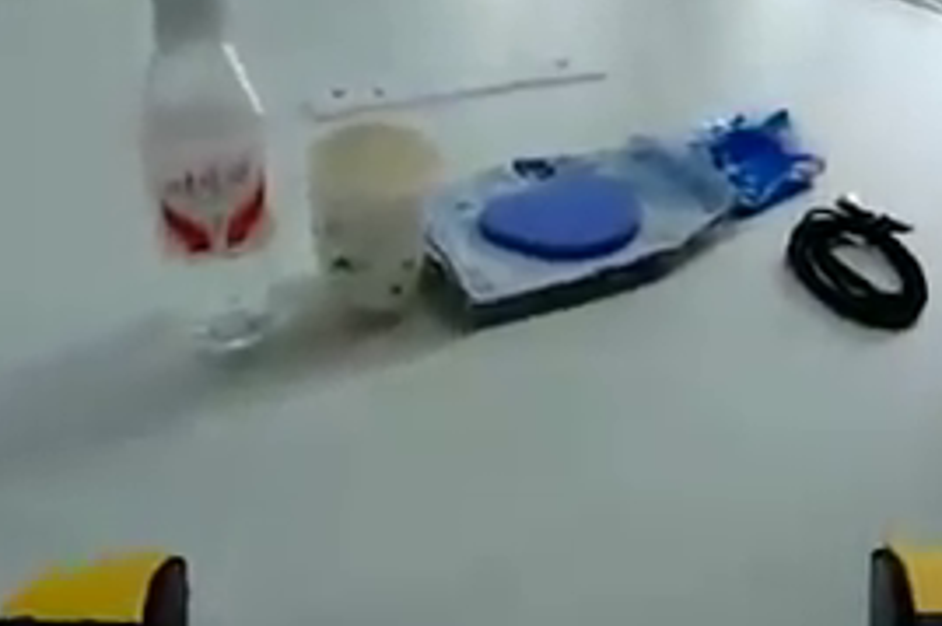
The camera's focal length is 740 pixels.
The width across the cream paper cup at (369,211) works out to 5 cm.
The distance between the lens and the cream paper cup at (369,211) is 34 cm.
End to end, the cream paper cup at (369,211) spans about 10 cm.
